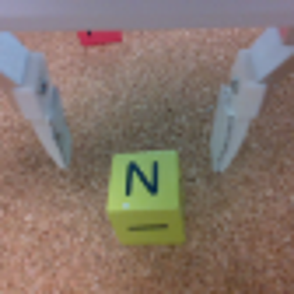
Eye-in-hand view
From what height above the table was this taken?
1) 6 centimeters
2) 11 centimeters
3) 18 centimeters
3
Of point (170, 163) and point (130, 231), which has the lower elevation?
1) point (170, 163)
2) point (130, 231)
2
